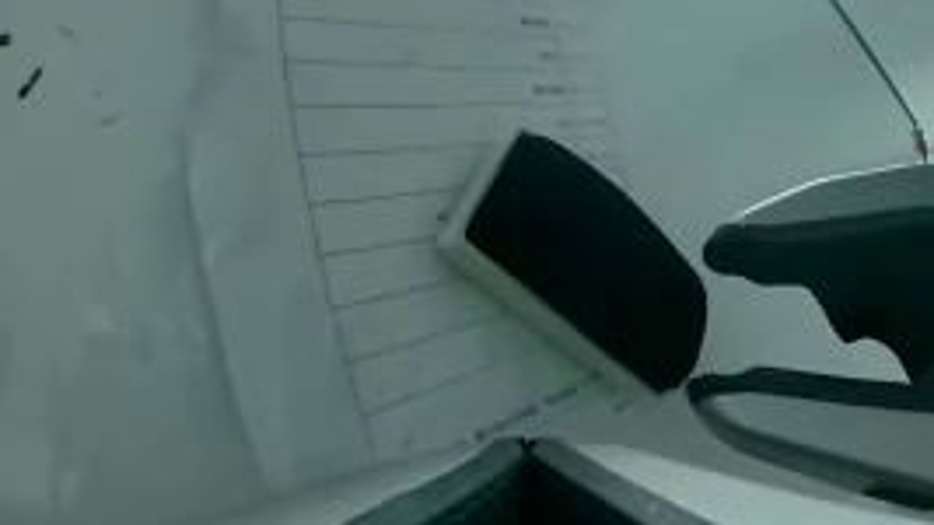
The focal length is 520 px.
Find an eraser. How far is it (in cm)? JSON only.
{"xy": [540, 232], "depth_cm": 17.4}
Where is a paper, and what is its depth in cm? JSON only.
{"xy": [362, 82], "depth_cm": 17.5}
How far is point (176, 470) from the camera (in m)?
0.11
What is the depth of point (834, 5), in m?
0.69
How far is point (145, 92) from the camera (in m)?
0.13
